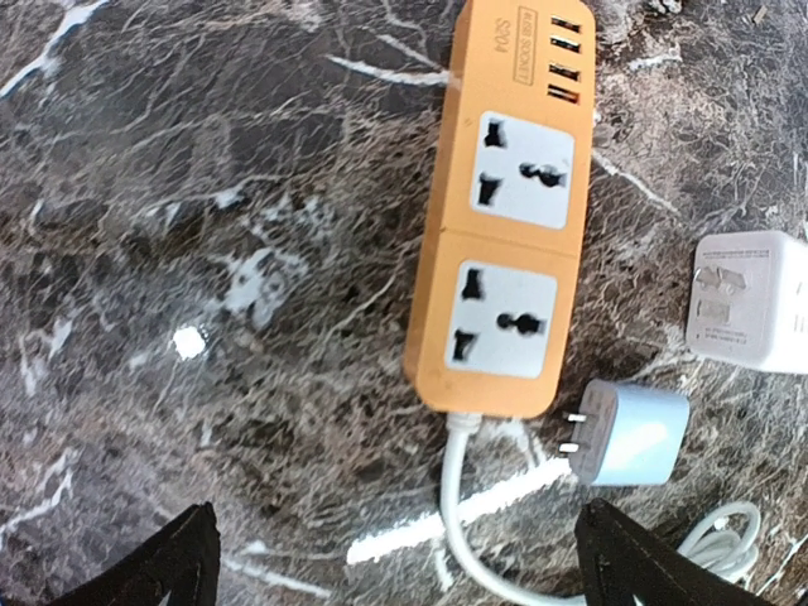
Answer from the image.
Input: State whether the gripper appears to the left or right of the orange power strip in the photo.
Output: left
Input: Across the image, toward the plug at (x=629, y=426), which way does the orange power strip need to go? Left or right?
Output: right
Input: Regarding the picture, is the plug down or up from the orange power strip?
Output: down
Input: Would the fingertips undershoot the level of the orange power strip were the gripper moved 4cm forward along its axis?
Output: Yes.
